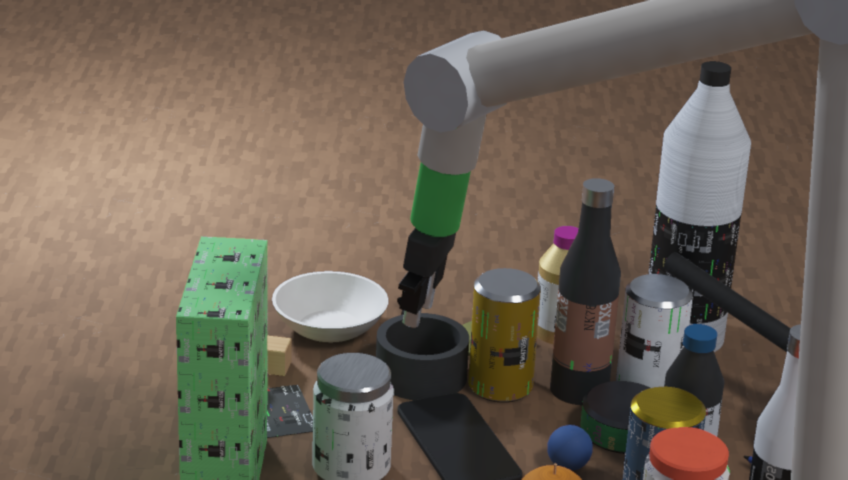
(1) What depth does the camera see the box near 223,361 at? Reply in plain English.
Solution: Estimated at 1.52 m.
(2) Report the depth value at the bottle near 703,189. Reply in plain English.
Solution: That's 1.82 m.
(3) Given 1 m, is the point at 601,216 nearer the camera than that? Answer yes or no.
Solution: no
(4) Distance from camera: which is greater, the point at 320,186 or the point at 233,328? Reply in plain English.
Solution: The point at 320,186 is deeper.
